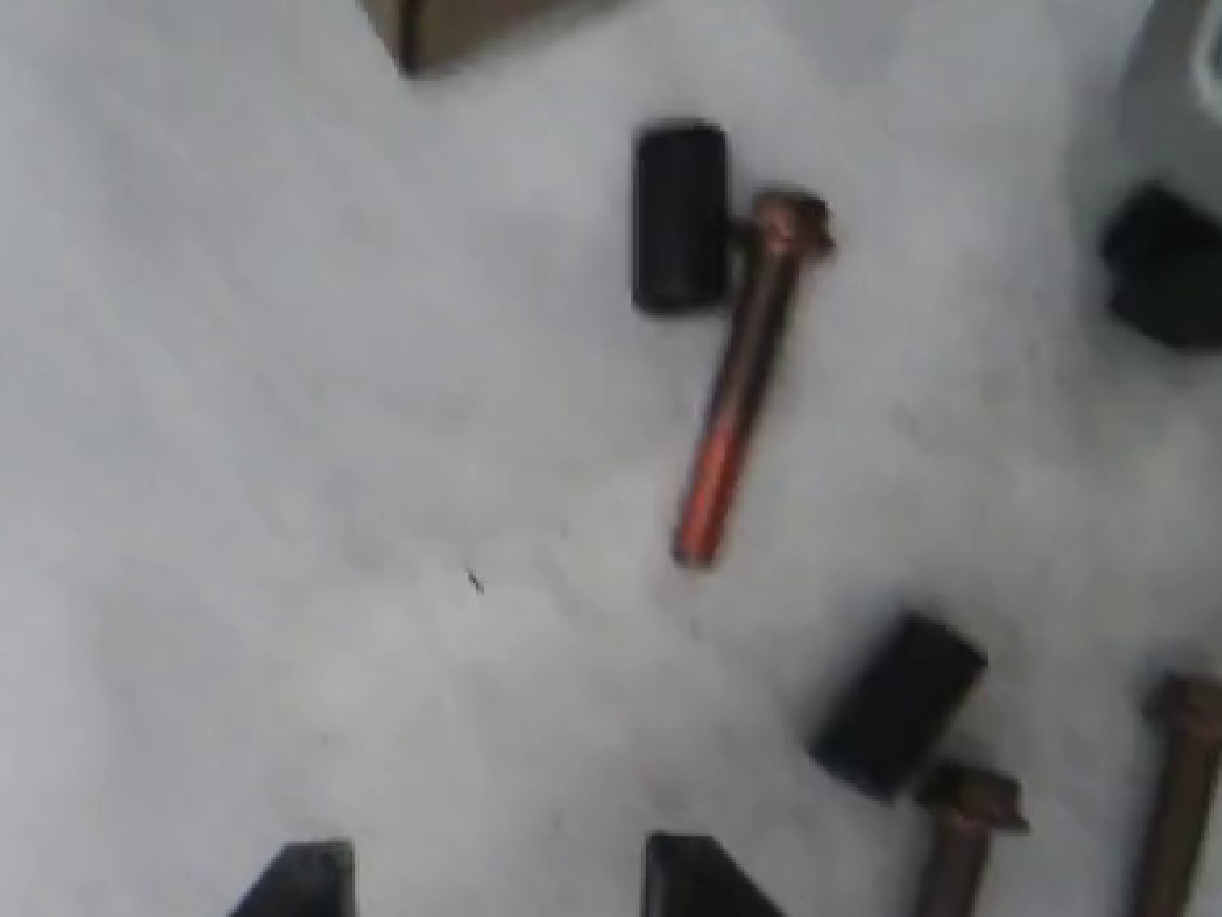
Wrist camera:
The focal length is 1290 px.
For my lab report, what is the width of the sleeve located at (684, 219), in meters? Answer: I'd estimate 0.020 meters.
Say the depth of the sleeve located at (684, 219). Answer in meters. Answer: Around 0.270 meters.
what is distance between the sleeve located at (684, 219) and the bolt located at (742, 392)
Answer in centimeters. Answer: roughly 3.8 centimeters
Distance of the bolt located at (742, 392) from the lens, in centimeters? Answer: Around 26.9 centimeters.
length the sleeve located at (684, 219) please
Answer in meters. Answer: Roughly 0.039 meters.
